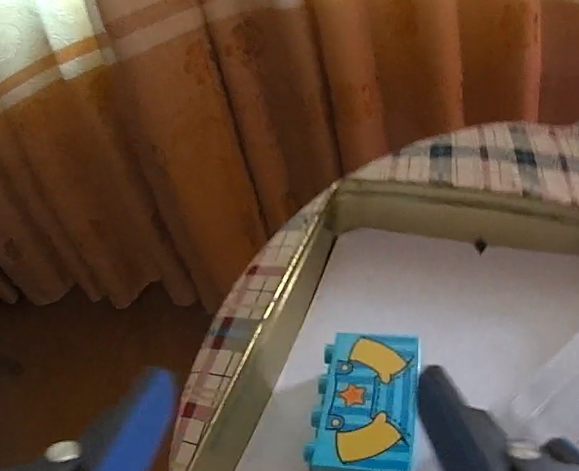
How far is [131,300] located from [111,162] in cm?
49.6

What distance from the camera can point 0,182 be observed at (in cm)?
86.8

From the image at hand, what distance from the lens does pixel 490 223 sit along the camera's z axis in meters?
0.23

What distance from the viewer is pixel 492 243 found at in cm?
23.4

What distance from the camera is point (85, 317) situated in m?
1.14

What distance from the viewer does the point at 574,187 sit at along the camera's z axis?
27.9 cm

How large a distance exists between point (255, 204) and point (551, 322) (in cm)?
65.1

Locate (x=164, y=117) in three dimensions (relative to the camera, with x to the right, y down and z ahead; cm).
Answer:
(-19.9, -19.0, 58.7)

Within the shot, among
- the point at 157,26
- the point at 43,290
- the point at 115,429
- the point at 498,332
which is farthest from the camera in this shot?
the point at 43,290

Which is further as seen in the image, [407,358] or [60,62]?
[60,62]

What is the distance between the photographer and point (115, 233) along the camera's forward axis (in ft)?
3.14

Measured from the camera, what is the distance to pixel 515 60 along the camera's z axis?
49.8cm

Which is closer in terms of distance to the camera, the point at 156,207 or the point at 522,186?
the point at 522,186

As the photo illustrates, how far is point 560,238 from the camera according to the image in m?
0.21

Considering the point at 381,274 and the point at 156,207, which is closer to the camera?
the point at 381,274

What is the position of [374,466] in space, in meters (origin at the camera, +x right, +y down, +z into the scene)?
(0.031, 0.084, 0.123)

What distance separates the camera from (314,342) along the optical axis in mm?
206

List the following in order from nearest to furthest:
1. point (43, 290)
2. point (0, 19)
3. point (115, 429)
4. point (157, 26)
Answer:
1. point (115, 429)
2. point (157, 26)
3. point (0, 19)
4. point (43, 290)

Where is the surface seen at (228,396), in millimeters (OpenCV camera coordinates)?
(-25, 63, 145)

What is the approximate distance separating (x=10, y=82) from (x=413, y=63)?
81.8cm

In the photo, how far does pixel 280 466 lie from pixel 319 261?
123 mm

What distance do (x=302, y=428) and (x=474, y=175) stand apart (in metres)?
0.25

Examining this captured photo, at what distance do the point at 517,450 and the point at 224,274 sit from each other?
765 millimetres
